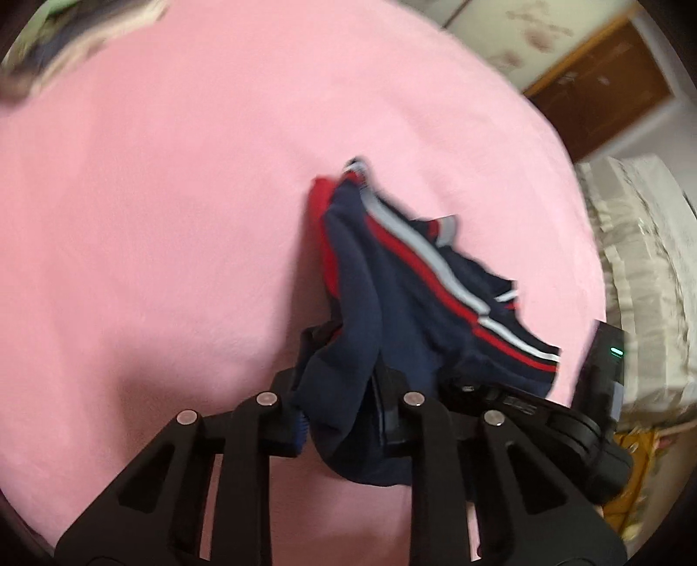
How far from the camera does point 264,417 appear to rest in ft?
0.245

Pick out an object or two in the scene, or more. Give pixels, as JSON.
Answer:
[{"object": "navy garment", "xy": [392, 296]}, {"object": "pale quilt", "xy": [641, 270]}, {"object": "pink bedspread", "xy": [166, 209]}, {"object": "wooden door", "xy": [610, 83]}]
